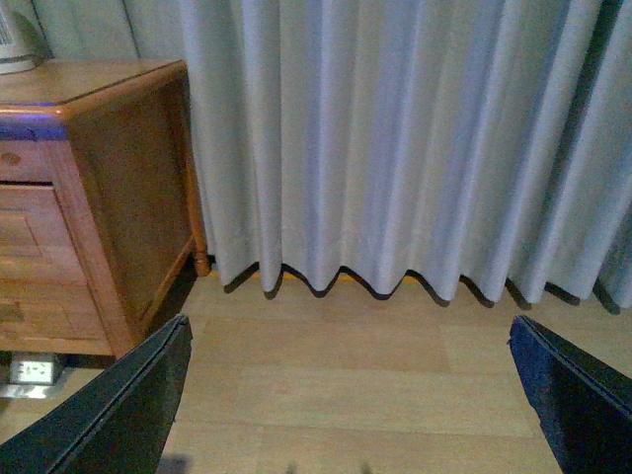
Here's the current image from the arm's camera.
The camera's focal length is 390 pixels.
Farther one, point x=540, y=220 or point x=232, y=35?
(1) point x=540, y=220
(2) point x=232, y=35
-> 1
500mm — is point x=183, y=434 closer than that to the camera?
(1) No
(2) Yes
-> 1
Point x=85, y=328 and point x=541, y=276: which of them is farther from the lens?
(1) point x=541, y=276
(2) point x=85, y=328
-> 1
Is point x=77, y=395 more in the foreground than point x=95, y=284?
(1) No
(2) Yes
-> 2
